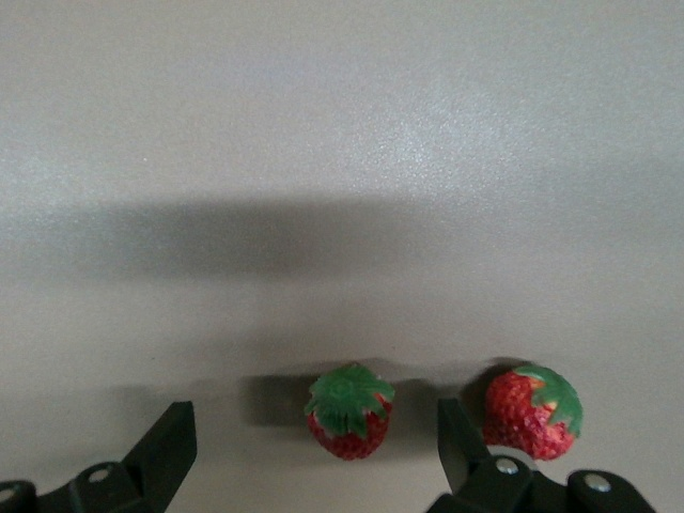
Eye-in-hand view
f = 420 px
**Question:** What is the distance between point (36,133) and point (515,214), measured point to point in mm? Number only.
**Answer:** 177

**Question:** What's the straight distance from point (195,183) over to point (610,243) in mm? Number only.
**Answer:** 154

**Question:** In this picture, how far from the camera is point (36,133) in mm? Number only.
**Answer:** 149

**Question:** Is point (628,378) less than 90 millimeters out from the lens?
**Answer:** No.

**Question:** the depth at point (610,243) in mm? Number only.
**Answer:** 151

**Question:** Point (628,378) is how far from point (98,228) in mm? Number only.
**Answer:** 212

